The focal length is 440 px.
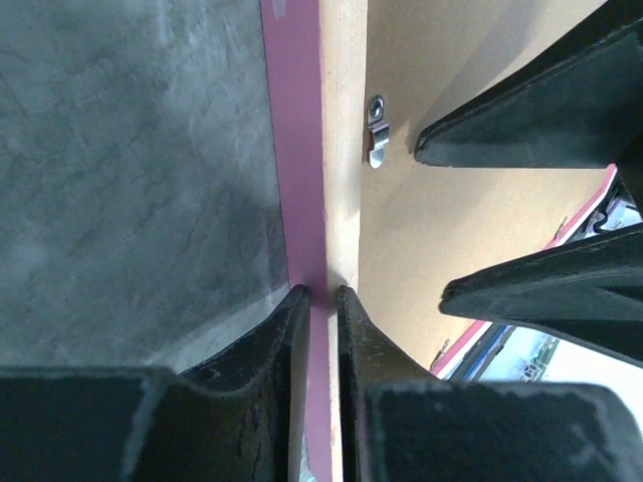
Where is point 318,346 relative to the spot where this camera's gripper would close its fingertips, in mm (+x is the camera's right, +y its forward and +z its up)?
(-2, 12, -21)

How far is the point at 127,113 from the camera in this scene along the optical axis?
0.092 metres

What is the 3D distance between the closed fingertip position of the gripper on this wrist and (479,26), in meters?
0.111

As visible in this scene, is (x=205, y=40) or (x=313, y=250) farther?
(x=313, y=250)

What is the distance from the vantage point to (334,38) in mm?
97

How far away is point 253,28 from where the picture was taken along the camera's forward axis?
0.337 feet

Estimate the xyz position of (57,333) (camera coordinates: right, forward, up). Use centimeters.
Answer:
(-6.1, 10.3, -2.2)

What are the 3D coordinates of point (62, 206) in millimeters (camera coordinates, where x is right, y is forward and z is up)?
(-53, 91, 7)

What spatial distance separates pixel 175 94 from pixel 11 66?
3.0cm

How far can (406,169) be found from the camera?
0.161 m

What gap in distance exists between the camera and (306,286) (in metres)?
0.144

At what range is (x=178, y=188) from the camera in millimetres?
108

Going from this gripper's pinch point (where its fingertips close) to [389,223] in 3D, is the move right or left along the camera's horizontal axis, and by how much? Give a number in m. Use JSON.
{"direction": "right", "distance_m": 0.026}

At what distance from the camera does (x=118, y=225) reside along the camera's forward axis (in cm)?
10.2

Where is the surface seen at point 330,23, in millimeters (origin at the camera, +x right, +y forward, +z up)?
(2, 95, 48)

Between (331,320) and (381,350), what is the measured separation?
61mm

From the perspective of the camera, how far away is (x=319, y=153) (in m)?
0.111

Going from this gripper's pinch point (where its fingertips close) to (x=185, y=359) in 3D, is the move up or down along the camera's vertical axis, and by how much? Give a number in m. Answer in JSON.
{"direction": "down", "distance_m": 0.019}

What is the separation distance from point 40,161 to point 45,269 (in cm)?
2.4

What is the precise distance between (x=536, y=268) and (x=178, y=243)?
9.0 cm

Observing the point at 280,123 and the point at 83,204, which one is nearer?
the point at 83,204

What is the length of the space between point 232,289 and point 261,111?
0.056m

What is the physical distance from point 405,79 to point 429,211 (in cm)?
7.0

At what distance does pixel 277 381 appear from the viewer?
0.072m

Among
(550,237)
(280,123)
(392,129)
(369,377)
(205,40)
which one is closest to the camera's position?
(369,377)

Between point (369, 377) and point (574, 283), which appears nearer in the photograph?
point (369, 377)

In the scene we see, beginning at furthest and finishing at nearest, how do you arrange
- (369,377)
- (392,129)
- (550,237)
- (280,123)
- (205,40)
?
(550,237) → (392,129) → (280,123) → (205,40) → (369,377)
